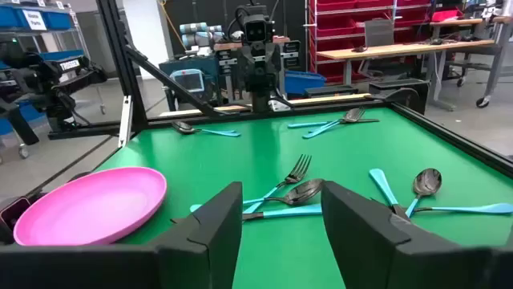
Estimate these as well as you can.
hmm, the blue handle near (377, 172)... left of my hand or right?
Right
In the gripper's own frame, what is the left/right and up/down move toward the pink plate near (97, 208)? Roughly is fine.
Left: 10 inches and down: 7 inches
The gripper needs to line up with the small spoon near (428, 179); what side-to-side move does that take? Roughly is fine.
Right: 9 inches
If you want to line up with the fork near (294, 177), is it a left or a right move?
Right
